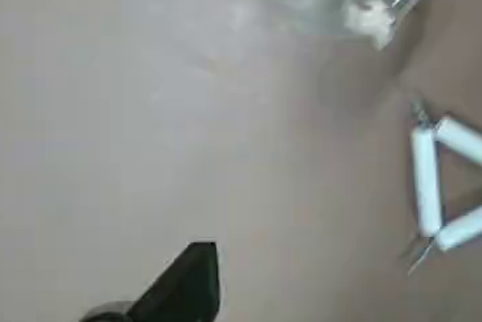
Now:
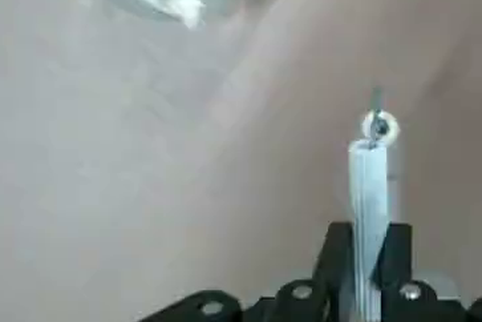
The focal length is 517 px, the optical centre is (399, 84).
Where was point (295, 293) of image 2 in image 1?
on the gripper
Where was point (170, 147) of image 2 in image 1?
[358, 159]
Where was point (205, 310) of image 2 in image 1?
on the gripper
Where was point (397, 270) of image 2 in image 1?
on the gripper
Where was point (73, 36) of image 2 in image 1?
[253, 56]
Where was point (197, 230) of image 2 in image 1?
[390, 238]
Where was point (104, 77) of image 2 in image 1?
[287, 95]
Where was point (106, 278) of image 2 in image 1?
[308, 285]
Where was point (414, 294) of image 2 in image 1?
on the gripper
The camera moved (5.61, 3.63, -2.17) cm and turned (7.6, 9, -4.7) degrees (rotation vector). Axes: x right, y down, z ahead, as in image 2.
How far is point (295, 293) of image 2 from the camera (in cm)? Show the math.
Match in image 1: it moves with the camera, so can't triangulate
Depth by eye: about 10.8 cm
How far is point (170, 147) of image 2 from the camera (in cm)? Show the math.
Match in image 1: (358, 159)
Lens distortion: small
Corrected for the turn = (358, 159) rotated by (-7.6, -9, 4.7) degrees = (263, 227)
Parallax in x = 263 - 170 = 93 px
Pixels from centre = 263 - 399 = -136 px
Depth = (focal length * move right - pixels from centre * move ahead) / parallax = (517 * 5.61 - (-136) * (-2.17)) / 93 = (2900.37 - 295.12) / 93 = 2605.25 / 93 = 28.0 cm
